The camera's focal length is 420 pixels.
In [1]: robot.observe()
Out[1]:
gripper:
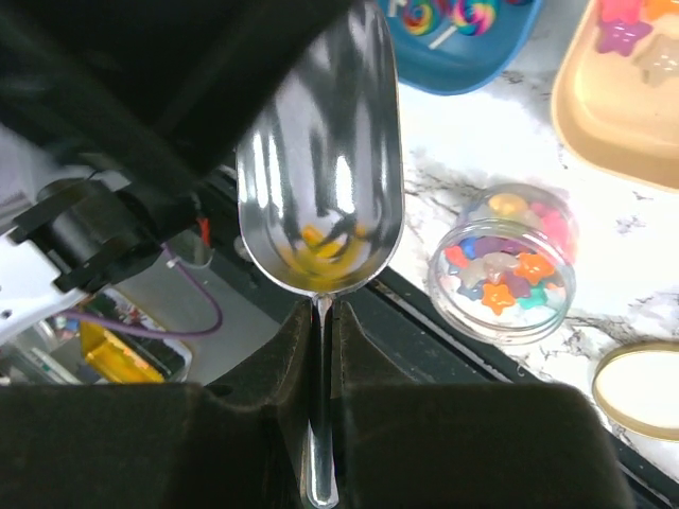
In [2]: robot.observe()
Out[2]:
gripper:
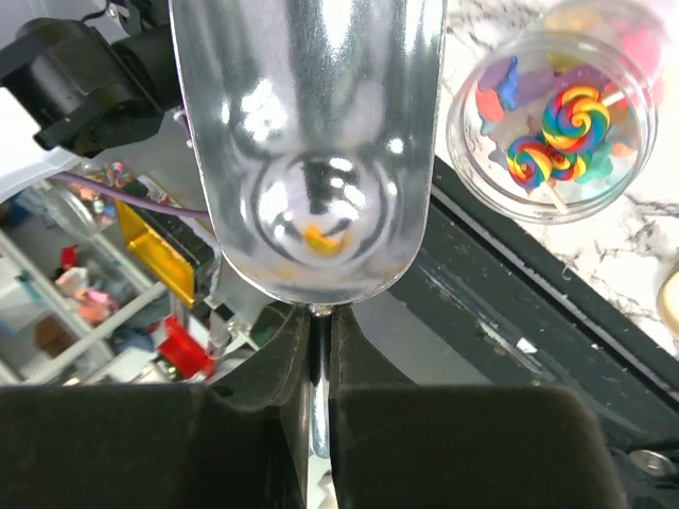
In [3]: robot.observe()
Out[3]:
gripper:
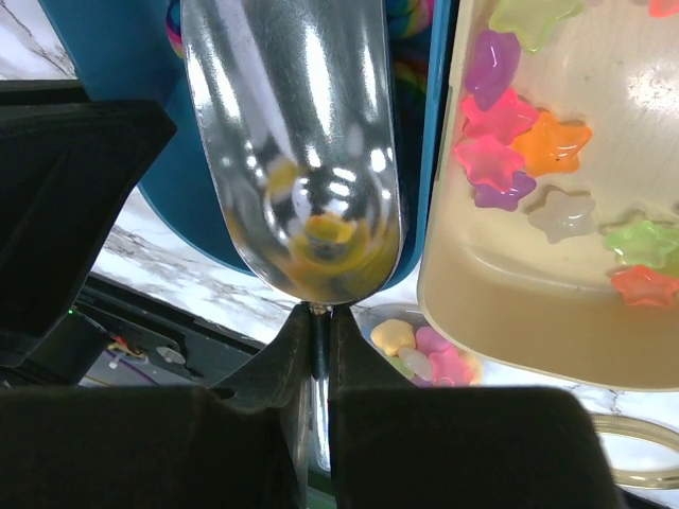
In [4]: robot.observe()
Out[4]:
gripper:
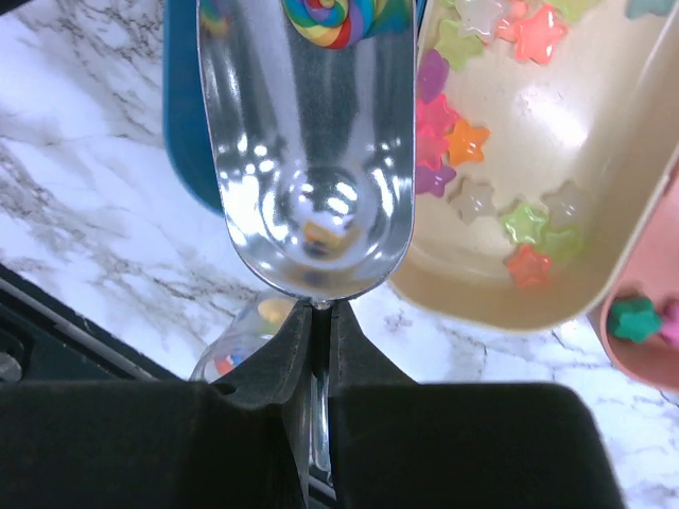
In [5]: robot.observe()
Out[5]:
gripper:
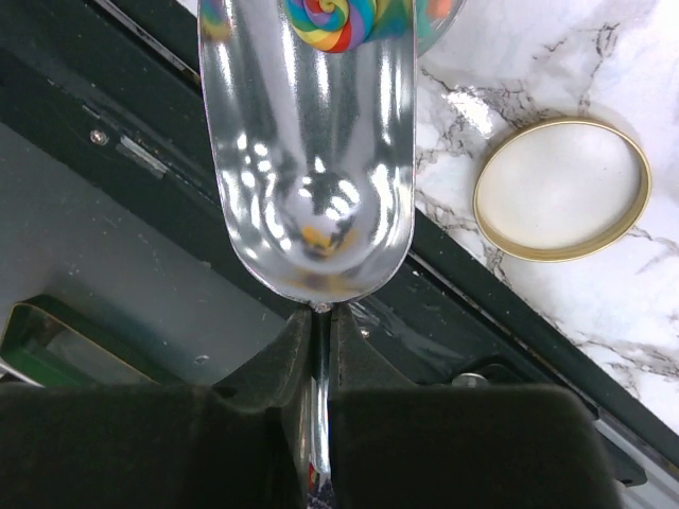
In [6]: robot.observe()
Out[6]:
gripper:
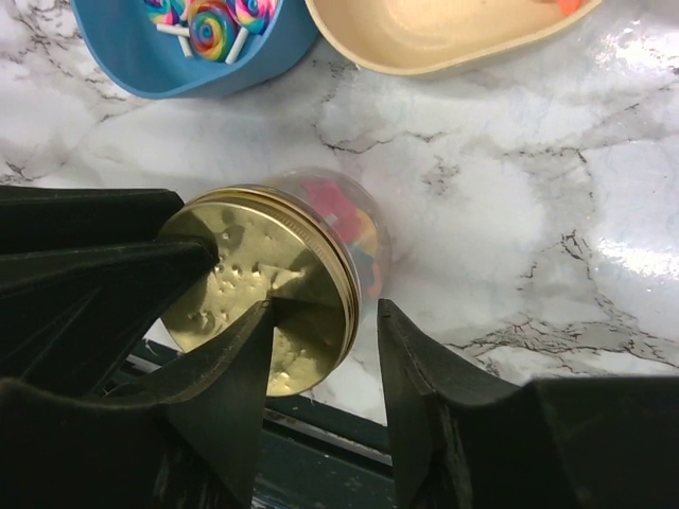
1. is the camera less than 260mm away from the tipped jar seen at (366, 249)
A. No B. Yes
B. Yes
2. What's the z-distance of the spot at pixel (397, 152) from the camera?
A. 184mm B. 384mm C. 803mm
A. 184mm
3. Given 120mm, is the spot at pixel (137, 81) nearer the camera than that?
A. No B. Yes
A. No
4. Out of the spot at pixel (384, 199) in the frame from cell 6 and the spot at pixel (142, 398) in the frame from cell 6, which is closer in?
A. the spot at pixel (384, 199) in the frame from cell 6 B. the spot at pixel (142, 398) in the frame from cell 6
B. the spot at pixel (142, 398) in the frame from cell 6
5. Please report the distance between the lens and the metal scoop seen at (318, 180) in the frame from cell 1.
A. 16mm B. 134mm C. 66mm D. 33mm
B. 134mm
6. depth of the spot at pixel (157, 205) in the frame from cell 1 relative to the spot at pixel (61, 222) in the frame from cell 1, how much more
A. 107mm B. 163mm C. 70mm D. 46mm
C. 70mm
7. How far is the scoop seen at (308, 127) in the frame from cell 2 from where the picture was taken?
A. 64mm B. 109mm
B. 109mm
